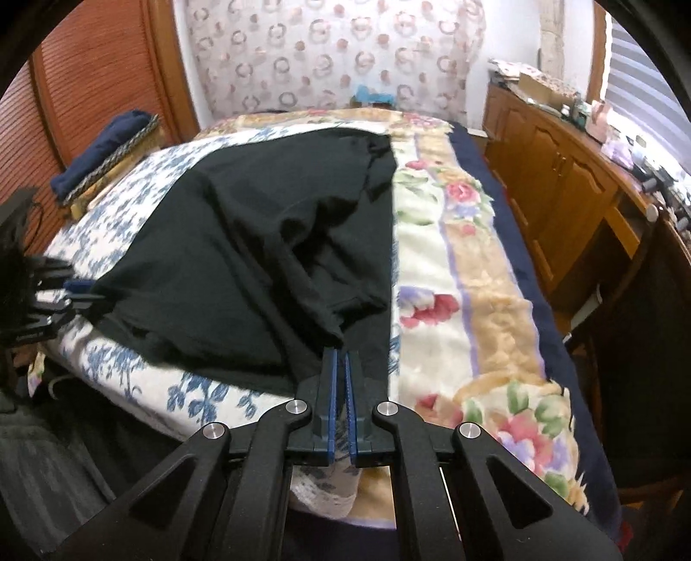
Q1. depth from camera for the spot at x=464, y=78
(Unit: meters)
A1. 1.35

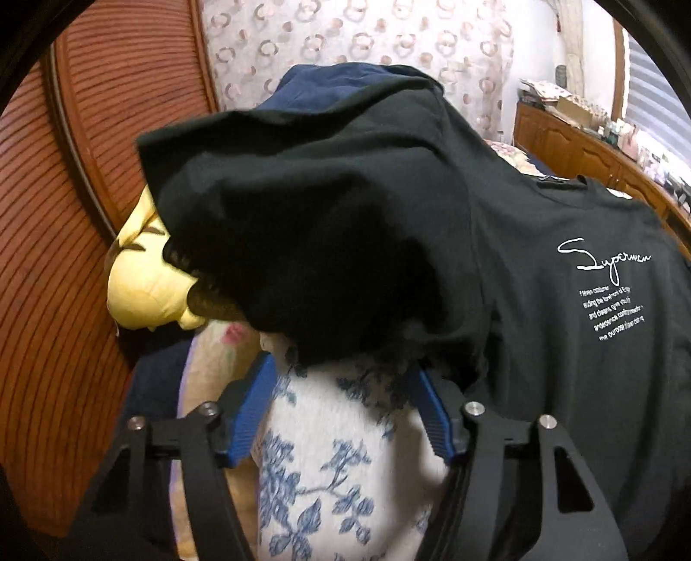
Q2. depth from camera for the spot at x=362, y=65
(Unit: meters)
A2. 0.20

